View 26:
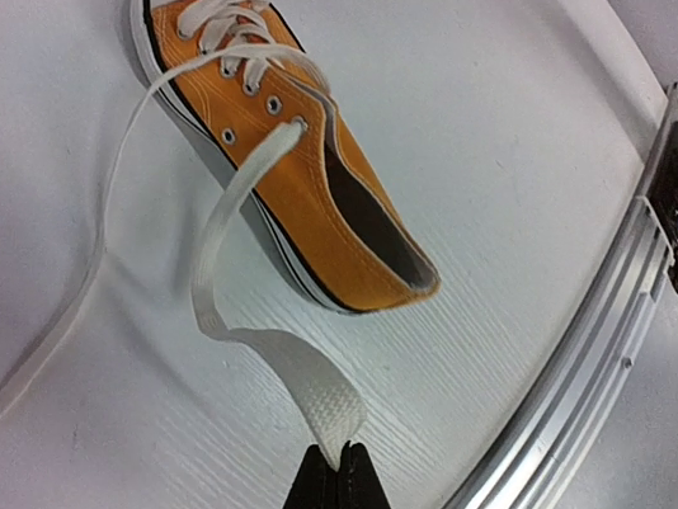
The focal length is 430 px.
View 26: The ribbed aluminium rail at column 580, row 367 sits 32 cm from the camera.
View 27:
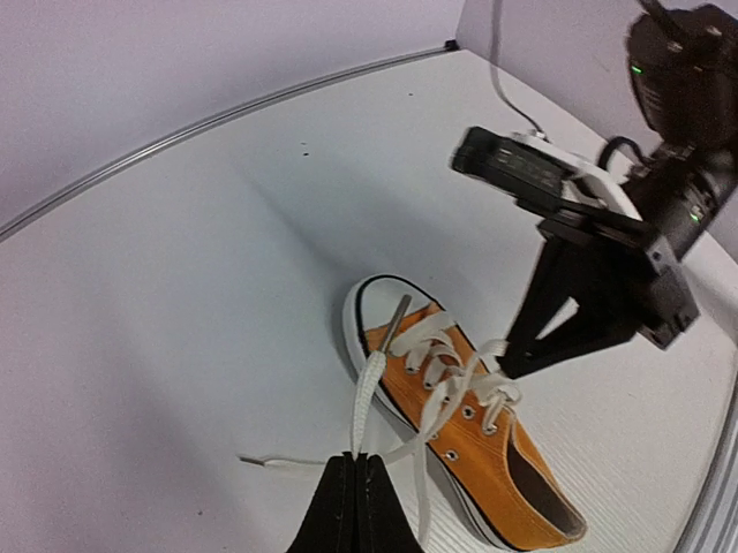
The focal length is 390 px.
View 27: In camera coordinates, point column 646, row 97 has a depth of 15 cm.
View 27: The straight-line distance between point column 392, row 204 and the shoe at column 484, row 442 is 26 cm.
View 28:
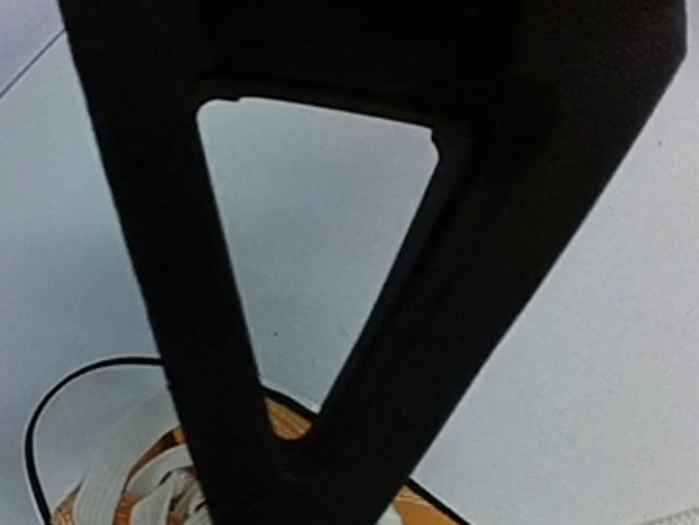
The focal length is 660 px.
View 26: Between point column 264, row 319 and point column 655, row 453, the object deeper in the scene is point column 655, row 453.
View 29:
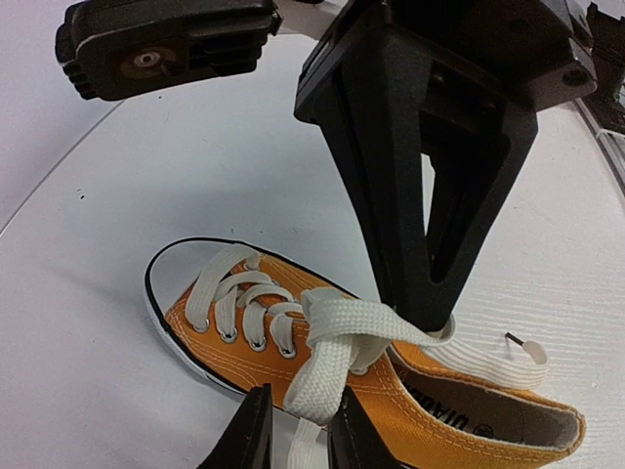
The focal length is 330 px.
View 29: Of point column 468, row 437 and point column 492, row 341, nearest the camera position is point column 468, row 437.
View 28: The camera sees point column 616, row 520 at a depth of 17 cm.
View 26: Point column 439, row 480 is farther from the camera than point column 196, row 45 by 7 cm.
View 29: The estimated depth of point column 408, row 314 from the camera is 9 cm.
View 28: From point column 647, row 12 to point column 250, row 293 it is 22 cm.
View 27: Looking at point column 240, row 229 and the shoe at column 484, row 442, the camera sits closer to the shoe at column 484, row 442.
